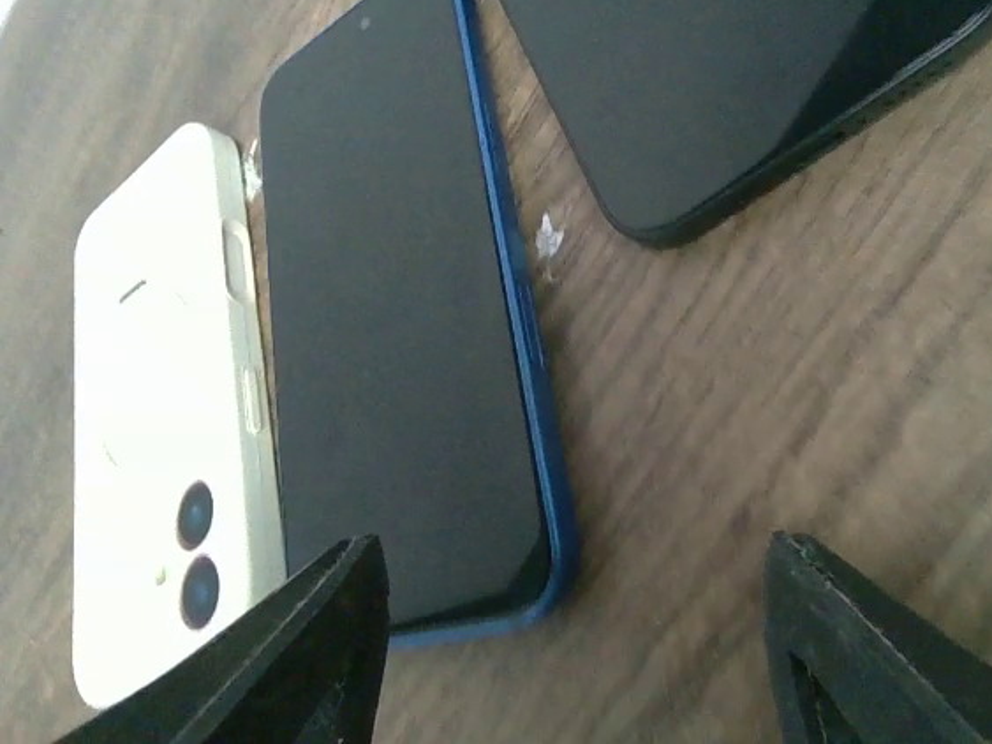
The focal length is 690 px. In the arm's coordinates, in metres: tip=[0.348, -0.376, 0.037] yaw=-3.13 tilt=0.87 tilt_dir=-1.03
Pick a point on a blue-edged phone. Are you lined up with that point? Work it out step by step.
Blue-edged phone: pixel (397, 339)
Going straight down, the gripper lands at: (646, 570)
Offset right in the image ≈ -0.050 m
Offset up in the image ≈ 0.046 m
Image right, in the arm's axes = (cos(yaw), sin(yaw)) = (cos(-3.13), sin(-3.13)) = (-1.000, -0.012)
Image up, in the arm's axes = (-sin(yaw), cos(yaw)) = (0.012, -1.000)
Move = offset right · image right + offset up · image up = -0.050 · (-1.000, -0.012) + 0.046 · (0.012, -1.000) = (0.051, -0.045) m
Target = tip + move = (0.348, -0.376) + (0.051, -0.045) = (0.399, -0.421) m
Distance to move = √(0.051² + (-0.045)²) = 0.068 m
Lined up (within 0.02 m)? 0.068 ≥ 0.02, so no
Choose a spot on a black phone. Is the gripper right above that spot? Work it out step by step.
Black phone: pixel (723, 39)
Going straight down, the gripper lands at: (646, 570)
Offset right in the image ≈ 0.024 m
Offset up in the image ≈ 0.087 m
Image right, in the arm's axes = (cos(yaw), sin(yaw)) = (cos(-3.13), sin(-3.13)) = (-1.000, -0.012)
Image up, in the arm's axes = (-sin(yaw), cos(yaw)) = (0.012, -1.000)
Move = offset right · image right + offset up · image up = 0.024 · (-1.000, -0.012) + 0.087 · (0.012, -1.000) = (-0.023, -0.087) m
Target = tip + move = (0.348, -0.376) + (-0.023, -0.087) = (0.325, -0.463) m
Distance to move = √((-0.023)² + (-0.087)²) = 0.090 m
Lined up (within 0.02 m)? 0.090 ≥ 0.02, so no
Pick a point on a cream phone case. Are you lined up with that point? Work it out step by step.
Cream phone case: pixel (168, 427)
Going straight down, the gripper lands at: (646, 570)
Offset right in the image ≈ -0.129 m
Offset up in the image ≈ 0.033 m
Image right, in the arm's axes = (cos(yaw), sin(yaw)) = (cos(-3.13), sin(-3.13)) = (-1.000, -0.012)
Image up, in the arm's axes = (-sin(yaw), cos(yaw)) = (0.012, -1.000)
Move = offset right · image right + offset up · image up = -0.129 · (-1.000, -0.012) + 0.033 · (0.012, -1.000) = (0.129, -0.031) m
Target = tip + move = (0.348, -0.376) + (0.129, -0.031) = (0.477, -0.407) m
Distance to move = √(0.129² + (-0.031)²) = 0.133 m
Lined up (within 0.02 m)? 0.133 ≥ 0.02, so no
